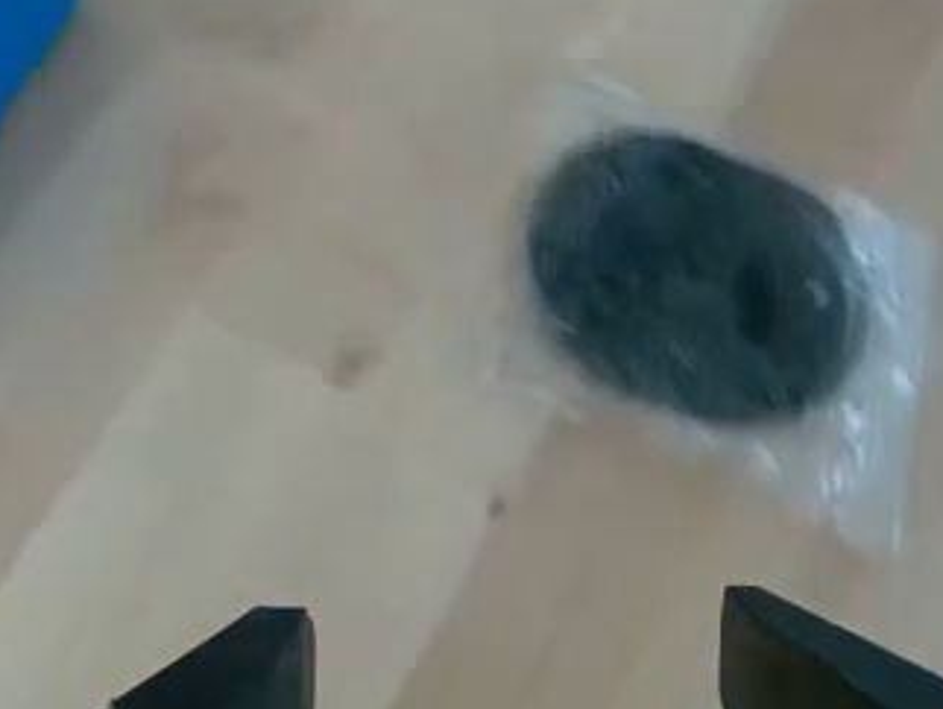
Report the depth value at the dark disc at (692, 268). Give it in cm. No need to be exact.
About 26 centimeters.
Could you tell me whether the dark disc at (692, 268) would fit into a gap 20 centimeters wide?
Yes.
